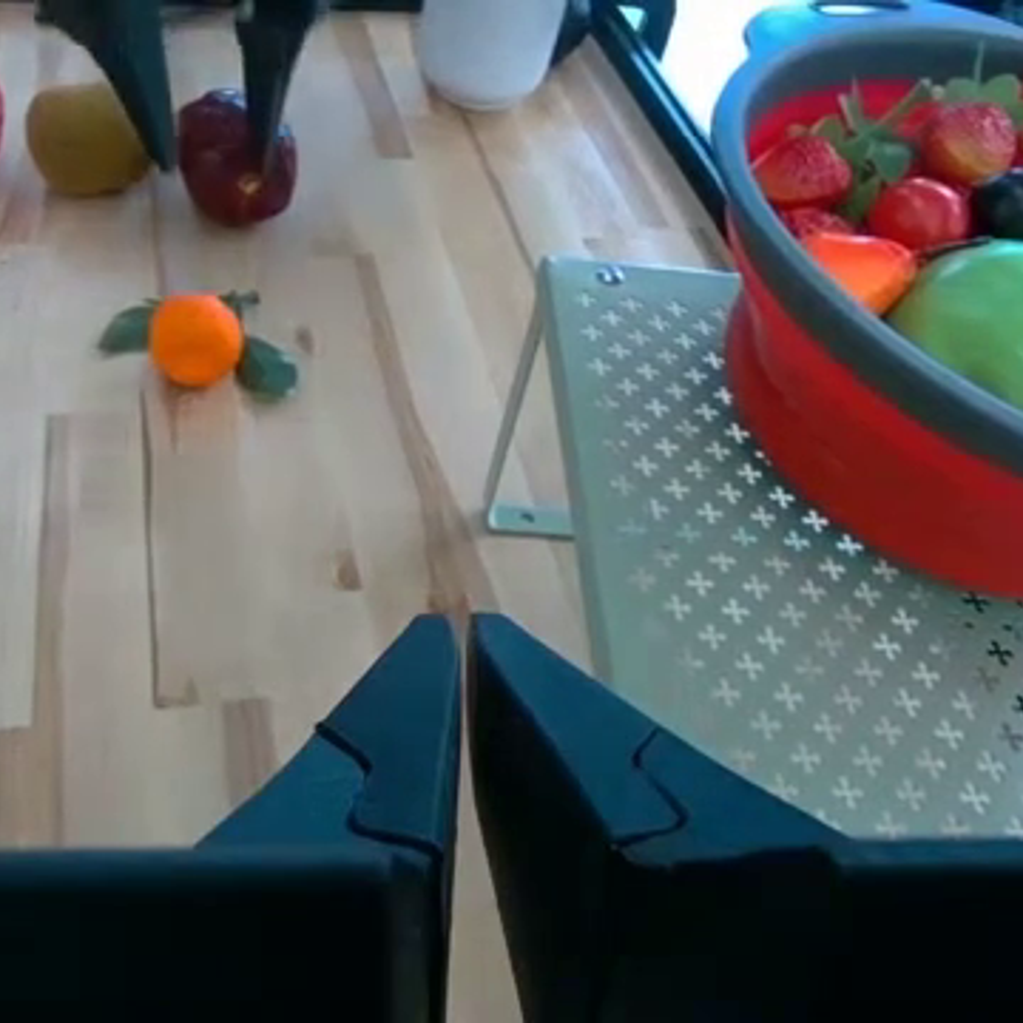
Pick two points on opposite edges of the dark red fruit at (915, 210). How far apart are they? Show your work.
True size ≈ 2.4 cm
Edges: (880, 196), (966, 232)
Apparent size = √((966 − 880)² + (232 − 196)²) = 93 px
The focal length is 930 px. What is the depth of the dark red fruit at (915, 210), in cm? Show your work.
Depth = focal length × true size ÷ apparent size = 930 × 2.4 ÷ 93 = 24.0 cm
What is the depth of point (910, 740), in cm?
21.9
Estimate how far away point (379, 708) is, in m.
0.080
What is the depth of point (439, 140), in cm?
60.6
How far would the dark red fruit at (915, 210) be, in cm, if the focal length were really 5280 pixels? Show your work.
Depth = focal length × true size ÷ apparent size = 5280 × 2.4 ÷ 93 = 136.3 cm
